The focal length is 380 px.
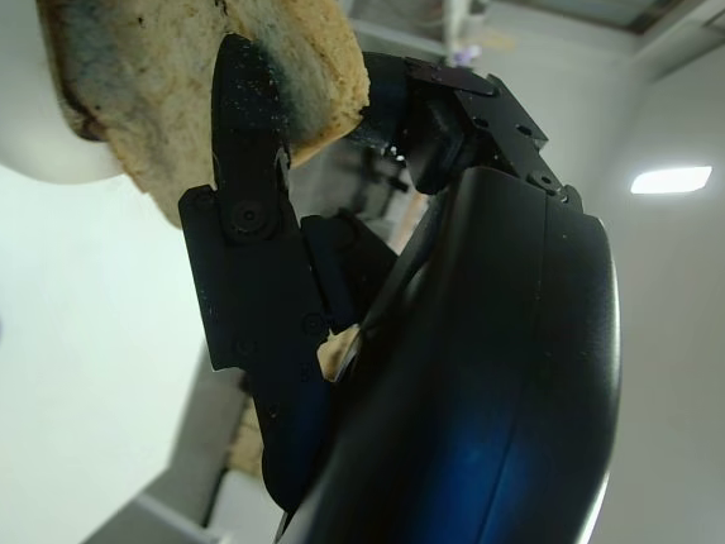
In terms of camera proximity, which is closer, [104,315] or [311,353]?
[311,353]

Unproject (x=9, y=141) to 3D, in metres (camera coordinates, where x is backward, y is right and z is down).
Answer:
(-0.125, -0.125, -0.046)

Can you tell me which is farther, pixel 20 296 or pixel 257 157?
pixel 20 296

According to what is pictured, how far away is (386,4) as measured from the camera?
7.892ft

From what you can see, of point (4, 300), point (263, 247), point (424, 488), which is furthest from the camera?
point (4, 300)

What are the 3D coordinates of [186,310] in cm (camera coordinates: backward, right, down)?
(-57.2, -26.8, 5.9)

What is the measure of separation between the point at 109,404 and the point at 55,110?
47.2cm

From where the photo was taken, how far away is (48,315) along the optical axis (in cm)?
34.0

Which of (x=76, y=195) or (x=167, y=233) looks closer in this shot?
(x=76, y=195)

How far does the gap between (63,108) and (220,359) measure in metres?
0.13

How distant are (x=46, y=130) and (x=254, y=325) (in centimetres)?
12.5

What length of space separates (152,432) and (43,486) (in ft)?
0.65

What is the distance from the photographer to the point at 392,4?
2408 mm

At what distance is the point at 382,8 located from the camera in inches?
94.67

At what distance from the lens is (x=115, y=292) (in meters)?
0.41

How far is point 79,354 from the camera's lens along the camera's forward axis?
39.7 centimetres

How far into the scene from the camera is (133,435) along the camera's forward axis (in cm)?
56.9

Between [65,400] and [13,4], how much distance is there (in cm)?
43.1

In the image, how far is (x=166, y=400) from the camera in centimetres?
61.9

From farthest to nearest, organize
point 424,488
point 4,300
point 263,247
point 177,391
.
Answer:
point 177,391 > point 4,300 > point 263,247 > point 424,488

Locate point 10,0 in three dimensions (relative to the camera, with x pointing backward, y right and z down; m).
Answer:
(-0.105, -0.108, -0.083)

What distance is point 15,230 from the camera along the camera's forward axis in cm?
27.8

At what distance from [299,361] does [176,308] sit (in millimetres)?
535
